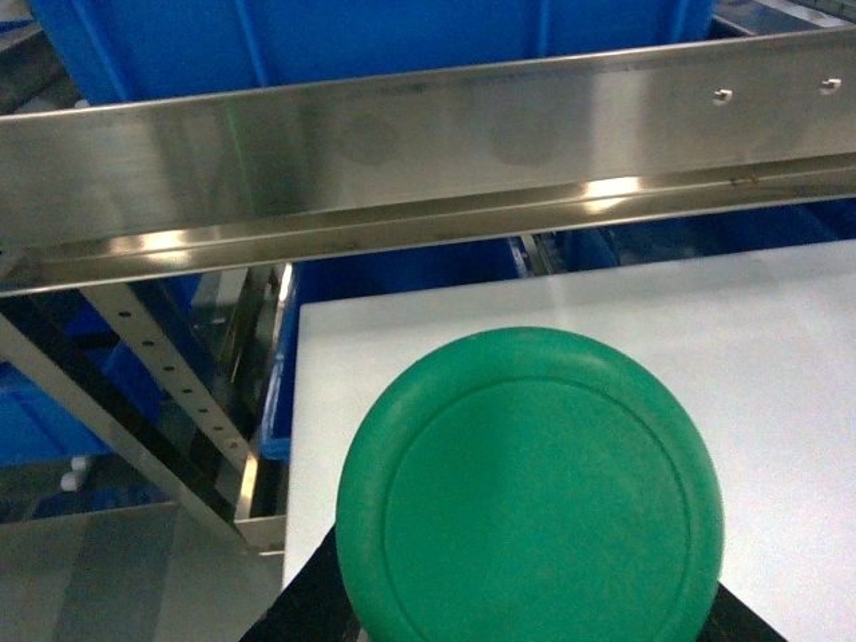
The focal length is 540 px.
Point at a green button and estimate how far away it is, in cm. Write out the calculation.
Location: (531, 488)
Opposite edges: (339, 484), (718, 484)
Size in pixels = 718 − 339 = 379 px
Actual size ≈ 4.6 cm
Depth = focal length × actual size / size in pixels = 540 × 4.6 / 379 = 6.6 cm
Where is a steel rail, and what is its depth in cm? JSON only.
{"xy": [403, 149], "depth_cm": 26.3}
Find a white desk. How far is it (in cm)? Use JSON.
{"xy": [749, 348], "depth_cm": 36.5}
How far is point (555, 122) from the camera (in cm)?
26.1
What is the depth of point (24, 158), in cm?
24.9
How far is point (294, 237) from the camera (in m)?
0.32
